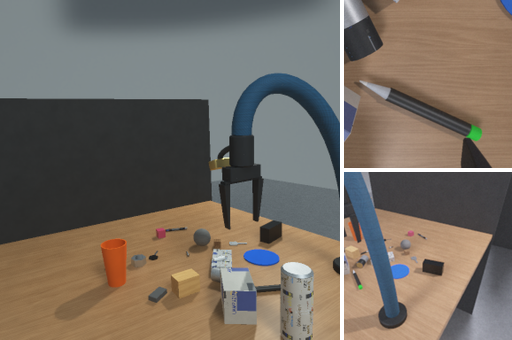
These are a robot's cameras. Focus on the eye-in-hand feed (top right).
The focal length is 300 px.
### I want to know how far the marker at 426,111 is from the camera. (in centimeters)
29.6 cm

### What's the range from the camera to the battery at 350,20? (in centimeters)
23.8 cm

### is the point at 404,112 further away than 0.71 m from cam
No

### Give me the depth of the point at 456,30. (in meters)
0.284 m

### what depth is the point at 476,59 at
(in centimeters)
29.6 cm

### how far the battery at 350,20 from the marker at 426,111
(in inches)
4.5 in

